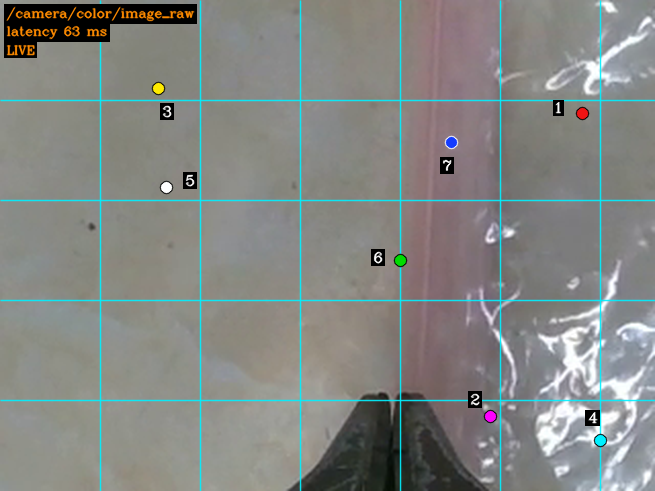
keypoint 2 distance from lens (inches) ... 6.4
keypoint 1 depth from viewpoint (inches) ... 6.2
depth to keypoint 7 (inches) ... 6.4
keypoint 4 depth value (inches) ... 6.2
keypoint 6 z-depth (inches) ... 6.5
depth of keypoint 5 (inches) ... 6.8
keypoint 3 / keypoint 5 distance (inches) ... 0.7
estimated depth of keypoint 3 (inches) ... 6.8
